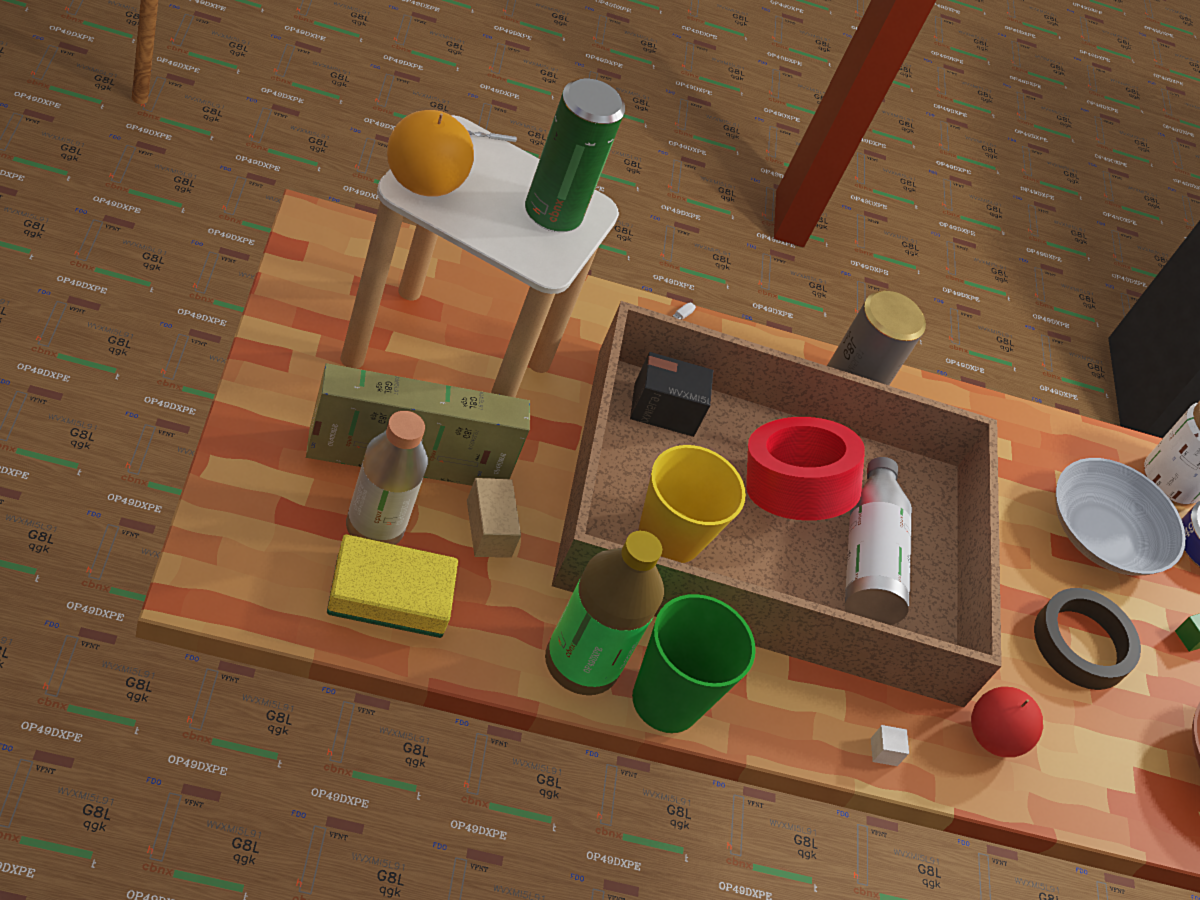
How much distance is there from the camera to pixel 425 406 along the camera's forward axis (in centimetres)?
145.2

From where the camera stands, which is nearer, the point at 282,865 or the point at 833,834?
the point at 282,865

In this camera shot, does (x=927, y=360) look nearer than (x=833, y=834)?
No

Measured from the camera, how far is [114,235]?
8.862 ft

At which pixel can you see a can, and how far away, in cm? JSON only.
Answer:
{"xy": [574, 154], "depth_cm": 137.3}

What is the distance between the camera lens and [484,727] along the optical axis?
2339mm

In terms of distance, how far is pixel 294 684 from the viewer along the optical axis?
7.532 feet

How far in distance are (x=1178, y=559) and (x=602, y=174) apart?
1.687 metres

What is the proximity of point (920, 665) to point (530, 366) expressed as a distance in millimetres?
474

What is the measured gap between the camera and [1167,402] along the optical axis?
295.6 cm

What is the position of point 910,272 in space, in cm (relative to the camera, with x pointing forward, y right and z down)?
(321.8, 60.0, -34.3)

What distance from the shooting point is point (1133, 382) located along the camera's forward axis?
310.6 centimetres

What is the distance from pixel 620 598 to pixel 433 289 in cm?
47.8

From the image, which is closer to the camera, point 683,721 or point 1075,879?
point 683,721

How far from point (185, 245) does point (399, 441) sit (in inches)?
59.05

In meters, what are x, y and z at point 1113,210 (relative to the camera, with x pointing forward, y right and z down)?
(3.537, 1.090, -0.509)

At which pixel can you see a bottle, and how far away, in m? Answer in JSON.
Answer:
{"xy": [606, 616], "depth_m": 1.339}

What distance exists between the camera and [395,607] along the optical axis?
1.393 metres

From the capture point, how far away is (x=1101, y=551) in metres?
1.708
